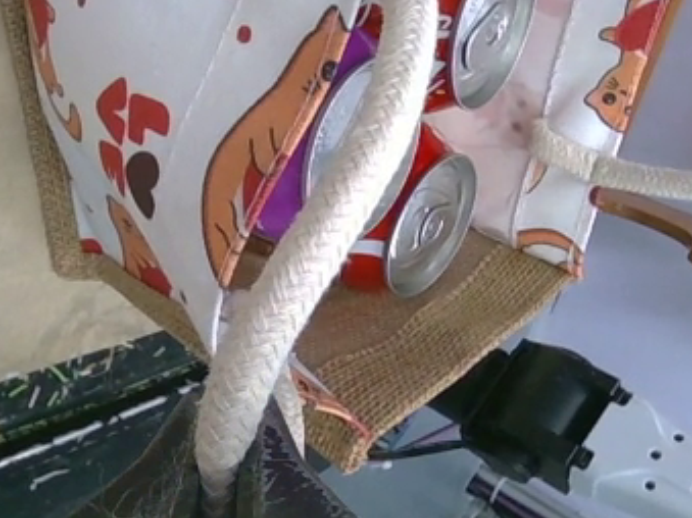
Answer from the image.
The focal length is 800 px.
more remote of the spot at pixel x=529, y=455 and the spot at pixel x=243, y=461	the spot at pixel x=529, y=455
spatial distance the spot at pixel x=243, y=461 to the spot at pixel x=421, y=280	19.0 centimetres
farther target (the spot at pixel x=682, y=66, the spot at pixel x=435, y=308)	the spot at pixel x=682, y=66
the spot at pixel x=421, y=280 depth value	29.0 centimetres
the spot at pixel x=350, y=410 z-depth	23.3 centimetres
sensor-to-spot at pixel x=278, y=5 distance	15.5 centimetres
